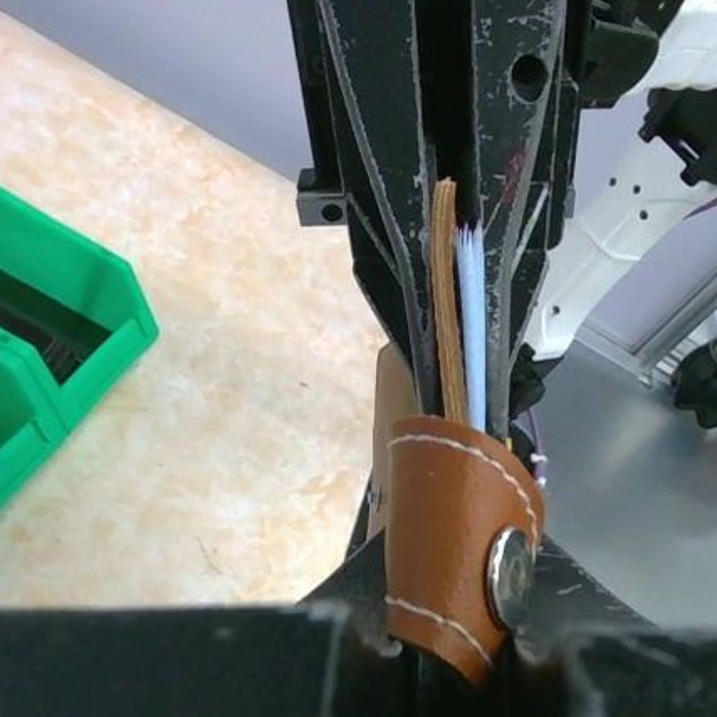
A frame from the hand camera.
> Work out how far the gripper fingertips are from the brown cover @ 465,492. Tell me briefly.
I'd put it at 5.8cm.
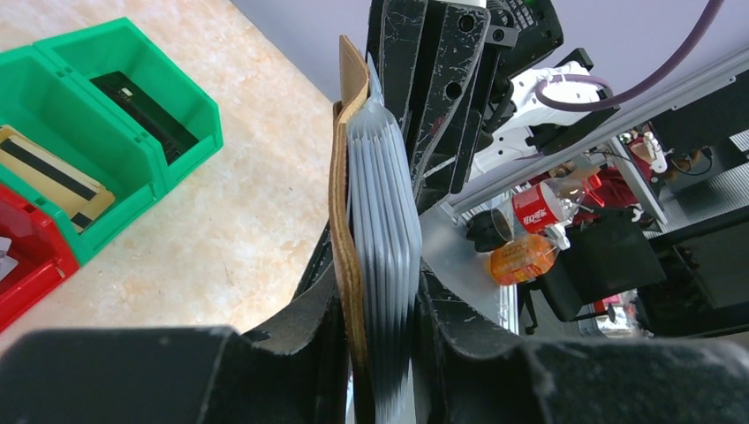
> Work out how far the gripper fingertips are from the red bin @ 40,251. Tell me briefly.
I'd put it at 35.7cm.
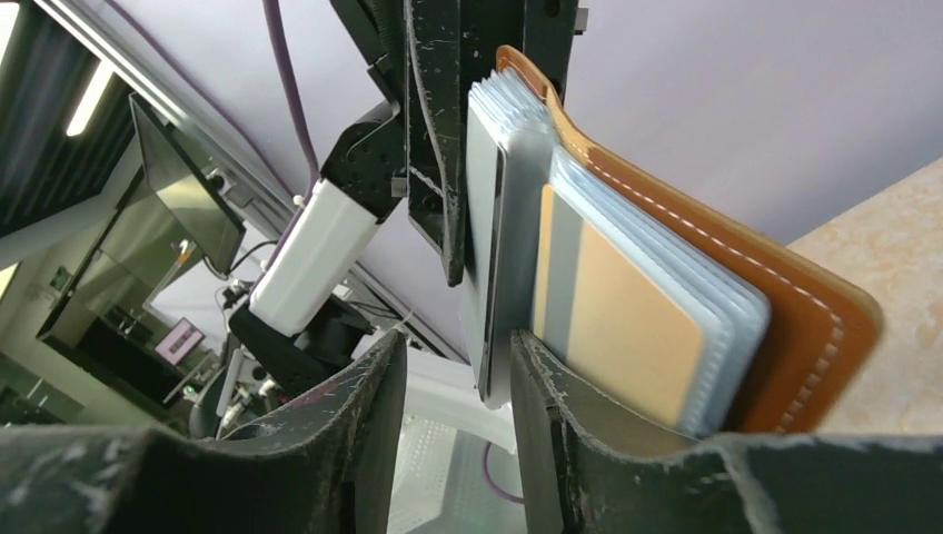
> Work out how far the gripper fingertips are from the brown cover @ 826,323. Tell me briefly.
I'd put it at 9.9cm.
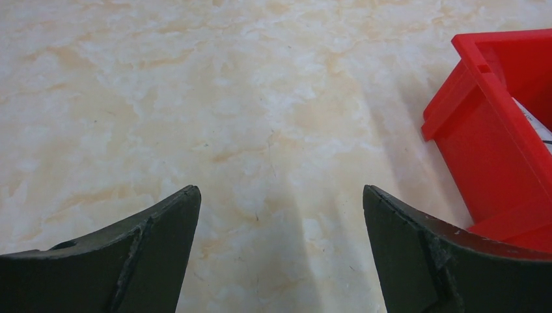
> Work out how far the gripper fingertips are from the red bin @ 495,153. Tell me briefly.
I'd put it at 14.2cm.
